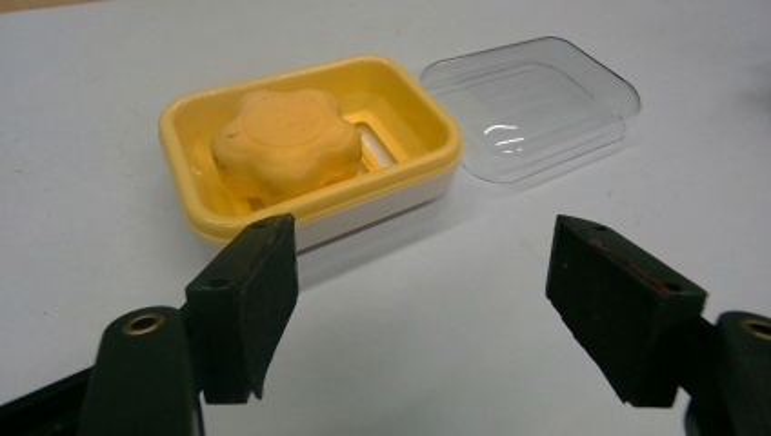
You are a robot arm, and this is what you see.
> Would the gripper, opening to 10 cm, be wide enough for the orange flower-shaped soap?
yep
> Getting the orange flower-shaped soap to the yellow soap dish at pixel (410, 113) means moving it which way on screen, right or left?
right
